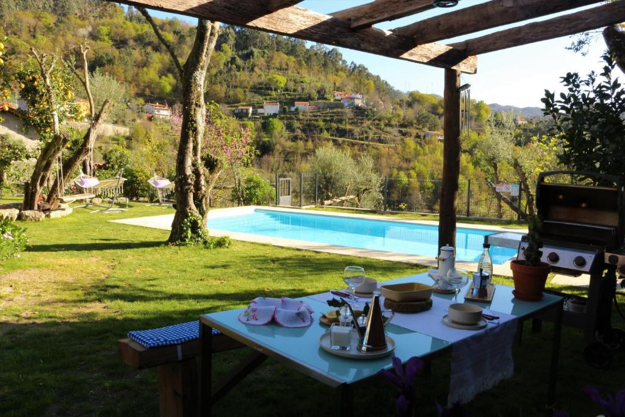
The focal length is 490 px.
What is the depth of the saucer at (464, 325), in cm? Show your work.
Edge pixels: (441, 321), (487, 323)
True size ≈ 18.9 cm
Size in the image = √((487 − 441)² + (323 − 321)²) = 46 px
Depth = focal length × true size ÷ size in the image = 490 × 18.9 ÷ 46 = 201.3 cm
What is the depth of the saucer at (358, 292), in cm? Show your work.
Edge pixels: (341, 290), (373, 294)
True size ≈ 15.9 cm
Size in the image = √((373 − 341)² + (294 − 290)²) = 32 px
Depth = focal length × true size ÷ size in the image = 490 × 15.9 ÷ 32 = 243.5 cm
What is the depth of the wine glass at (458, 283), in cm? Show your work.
Edge pixels: (455, 268), (455, 302)
True size ≈ 18.0 cm
Size in the image = 302 − 268 = 34 px
Depth = focal length × true size ÷ size in the image = 490 × 18.0 ÷ 34 = 259.4 cm
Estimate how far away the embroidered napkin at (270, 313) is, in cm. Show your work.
Edge pixels: (239, 313), (312, 319)
True size ≈ 29.8 cm
Size in the image = √((312 − 239)² + (319 − 313)²) = 73 px
Depth = focal length × true size ÷ size in the image = 490 × 29.8 ÷ 73 = 200.0 cm
